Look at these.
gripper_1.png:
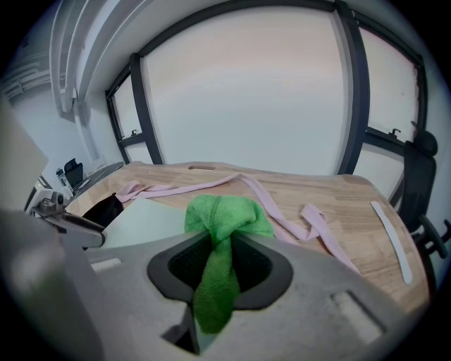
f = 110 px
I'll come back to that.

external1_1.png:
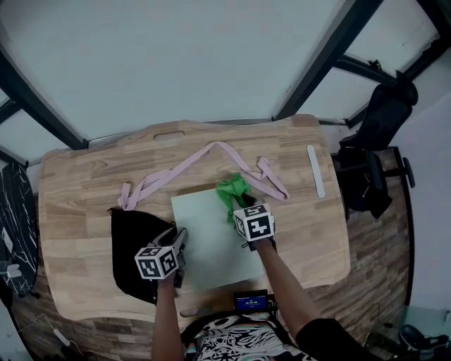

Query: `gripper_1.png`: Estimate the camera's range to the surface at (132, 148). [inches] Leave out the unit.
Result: 46.7
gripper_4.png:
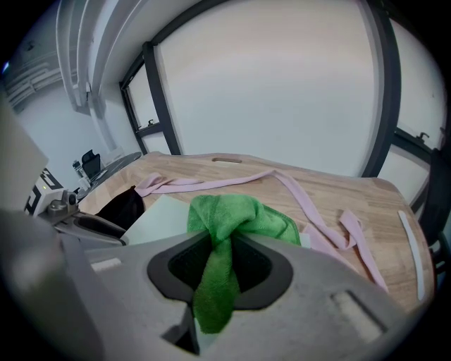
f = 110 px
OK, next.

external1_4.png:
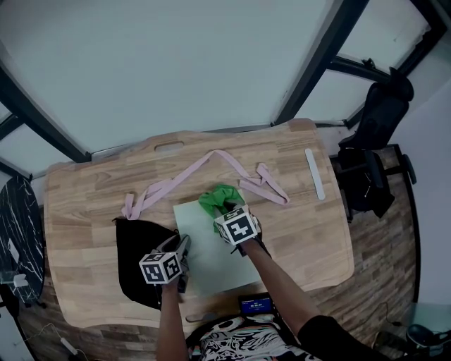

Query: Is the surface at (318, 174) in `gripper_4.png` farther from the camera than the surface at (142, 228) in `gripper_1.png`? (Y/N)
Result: Y
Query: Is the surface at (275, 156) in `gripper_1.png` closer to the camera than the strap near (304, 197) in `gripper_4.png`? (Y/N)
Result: N
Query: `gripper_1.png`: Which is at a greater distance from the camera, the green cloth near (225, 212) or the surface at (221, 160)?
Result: surface at (221, 160)
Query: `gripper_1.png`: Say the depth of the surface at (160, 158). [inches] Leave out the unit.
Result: 42.5
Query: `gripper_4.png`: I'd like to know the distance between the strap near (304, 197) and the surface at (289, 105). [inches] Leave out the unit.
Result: 21.8
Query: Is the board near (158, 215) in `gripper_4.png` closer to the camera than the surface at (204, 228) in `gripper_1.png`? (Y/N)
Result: N
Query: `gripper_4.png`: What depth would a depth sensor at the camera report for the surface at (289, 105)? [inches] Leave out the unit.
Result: 18.3
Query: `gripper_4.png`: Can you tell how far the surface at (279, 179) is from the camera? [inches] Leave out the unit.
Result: 9.9
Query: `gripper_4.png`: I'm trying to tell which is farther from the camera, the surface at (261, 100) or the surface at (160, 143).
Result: surface at (160, 143)
